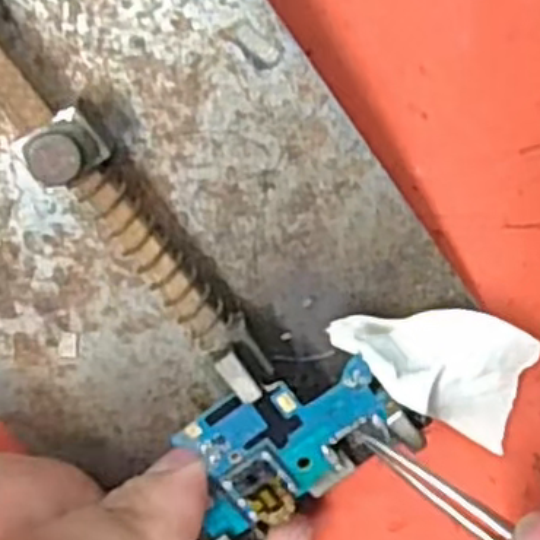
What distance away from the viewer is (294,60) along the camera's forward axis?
157 mm

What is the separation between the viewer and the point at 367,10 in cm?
17.6

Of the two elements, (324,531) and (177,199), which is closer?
(177,199)

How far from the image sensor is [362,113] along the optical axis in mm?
179

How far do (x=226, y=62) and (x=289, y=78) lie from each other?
0.01 meters

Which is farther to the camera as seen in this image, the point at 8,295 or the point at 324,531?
the point at 324,531

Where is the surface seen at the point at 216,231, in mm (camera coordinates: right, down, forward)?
(-9, -7, 165)

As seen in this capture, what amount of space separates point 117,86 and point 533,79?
79mm

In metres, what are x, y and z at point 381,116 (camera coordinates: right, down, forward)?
(0.021, -0.030, 0.178)

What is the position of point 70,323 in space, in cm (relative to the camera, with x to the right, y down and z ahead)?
(-3.4, 0.9, 16.8)

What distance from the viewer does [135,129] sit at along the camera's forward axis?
158 mm

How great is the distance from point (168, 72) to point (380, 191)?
42 mm

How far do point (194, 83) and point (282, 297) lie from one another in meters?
0.04

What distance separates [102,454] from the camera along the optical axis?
0.18 m

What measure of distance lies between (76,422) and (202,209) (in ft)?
0.15

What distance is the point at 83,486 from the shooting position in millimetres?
165

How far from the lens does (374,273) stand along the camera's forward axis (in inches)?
6.73

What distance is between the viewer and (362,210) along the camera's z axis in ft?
0.55

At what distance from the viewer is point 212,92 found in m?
0.16

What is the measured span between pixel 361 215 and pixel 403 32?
1.51 inches

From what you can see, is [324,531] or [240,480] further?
[324,531]
